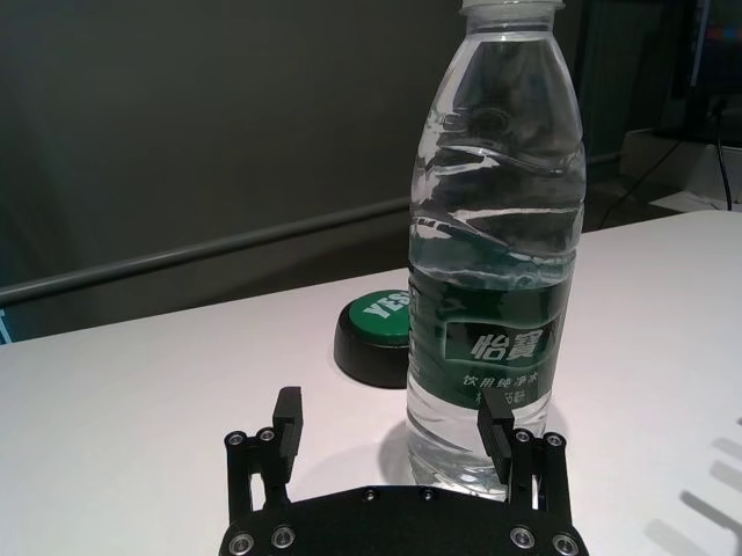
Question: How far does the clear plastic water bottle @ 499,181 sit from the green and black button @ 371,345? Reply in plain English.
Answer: The real-world distance between the green and black button @ 371,345 and the clear plastic water bottle @ 499,181 is approximately 6.7 inches.

